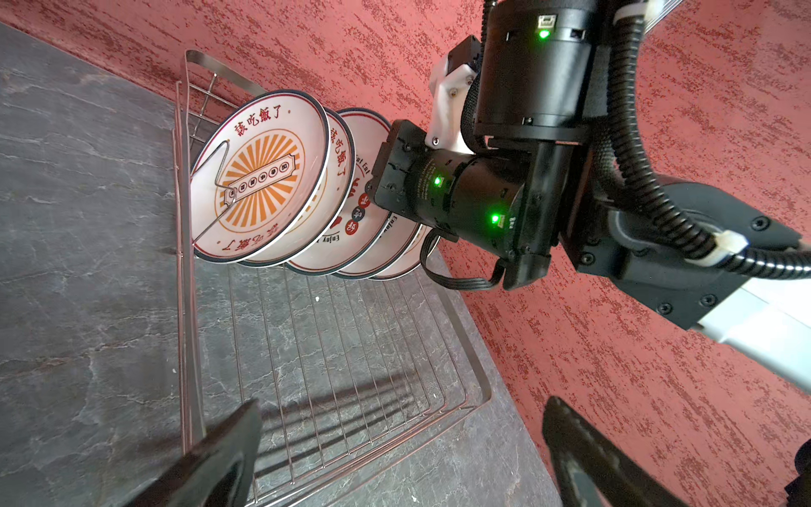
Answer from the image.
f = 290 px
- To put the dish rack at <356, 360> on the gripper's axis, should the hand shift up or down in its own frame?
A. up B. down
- B
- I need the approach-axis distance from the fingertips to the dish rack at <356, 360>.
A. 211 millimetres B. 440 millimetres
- A
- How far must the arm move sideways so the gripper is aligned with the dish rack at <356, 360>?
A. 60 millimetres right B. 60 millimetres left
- B
